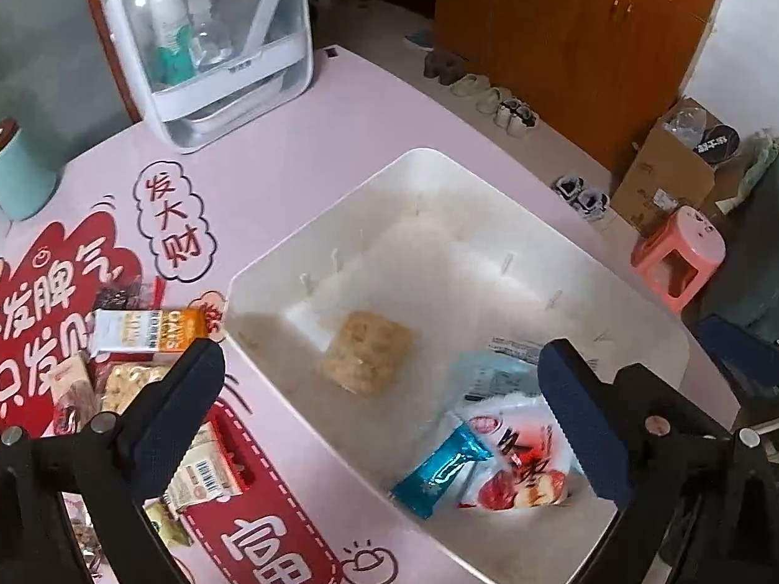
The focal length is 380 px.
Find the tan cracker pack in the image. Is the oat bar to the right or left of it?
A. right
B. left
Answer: B
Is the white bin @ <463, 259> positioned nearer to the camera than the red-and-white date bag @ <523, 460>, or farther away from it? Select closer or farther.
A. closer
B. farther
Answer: B
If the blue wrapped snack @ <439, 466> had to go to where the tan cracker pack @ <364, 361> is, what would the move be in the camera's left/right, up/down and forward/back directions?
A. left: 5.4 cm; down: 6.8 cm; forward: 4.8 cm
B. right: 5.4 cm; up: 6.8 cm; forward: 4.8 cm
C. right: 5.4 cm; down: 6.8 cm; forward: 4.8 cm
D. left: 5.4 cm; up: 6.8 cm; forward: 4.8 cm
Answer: D
